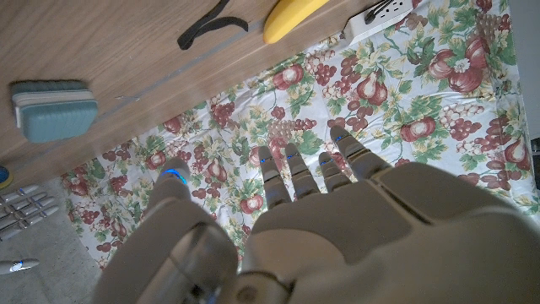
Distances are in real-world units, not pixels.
I'd like to know the distance between the spot at [455, 135] and the spot at [137, 73].
799 mm or so.
From the camera, how far is the spot at [394, 125]?
The spot at [394, 125] sits about 572 mm away.
Please tell me whether the spot at [491, 13] or the spot at [137, 73] is farther from the camera.
I'd go with the spot at [491, 13].
Depth estimate for the spot at [62, 60], please.
It's 225 mm away.
is the camera less than 1000 mm away from the spot at [425, 19]
Write 1 for yes and 0 for no.
1
Could you estimate how far the spot at [455, 135] is from the camera?
About 541 mm from the camera.
Where along the depth axis is the spot at [377, 144], counting from the camera?
Approximately 589 mm.
Measure how far the spot at [425, 19] and the spot at [394, 125] are from each other.
Roughly 258 mm.
